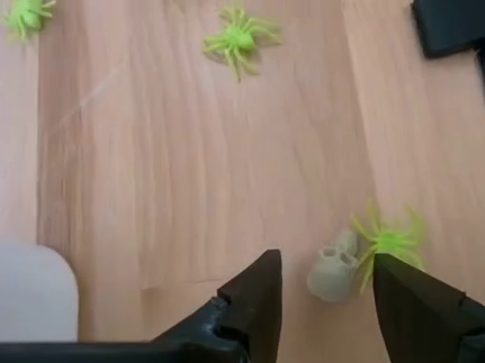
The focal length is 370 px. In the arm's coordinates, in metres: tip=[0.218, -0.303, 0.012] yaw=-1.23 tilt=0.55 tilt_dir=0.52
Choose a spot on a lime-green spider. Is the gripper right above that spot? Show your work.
Lime-green spider: at (231, 45)
Going straight down, the gripper lands at: (322, 270)
Gap right in the image ≈ -0.037 m
Gap up in the image ≈ 0.091 m
Image right, in the arm's axes = (cos(yaw), sin(yaw)) = (cos(-1.23), sin(-1.23)) = (0.334, -0.942)
Image up, in the arm's axes = (-sin(yaw), cos(yaw)) = (0.942, 0.334)
Move = gap right * image right + gap up * image up = -0.037 * (0.334, -0.942) + 0.091 * (0.942, 0.334) = (0.073, 0.065) m
New position = tip + move = (0.218, -0.303) + (0.073, 0.065) = (0.291, -0.238) m
Distance to move = sqrt(0.073^2 + 0.065^2) = 0.098 m
Lined up (within 0.02 m)? 0.098 >= 0.02, so no
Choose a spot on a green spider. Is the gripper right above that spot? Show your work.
Green spider: at (28, 18)
Going straight down, the gripper lands at: (322, 270)
Gap right in the image ≈ -0.136 m
Gap up in the image ≈ 0.116 m
Image right, in the arm's axes = (cos(yaw), sin(yaw)) = (cos(-1.23), sin(-1.23)) = (0.334, -0.942)
Image up, in the arm's axes = (-sin(yaw), cos(yaw)) = (0.942, 0.334)
Move = gap right * image right + gap up * image up = -0.136 * (0.334, -0.942) + 0.116 * (0.942, 0.334) = (0.064, 0.167) m
New position = tip + move = (0.218, -0.303) + (0.064, 0.167) = (0.282, -0.136) m
Distance to move = sqrt(0.064^2 + 0.167^2) = 0.179 m
Lined up (within 0.02 m)? 0.179 >= 0.02, so no
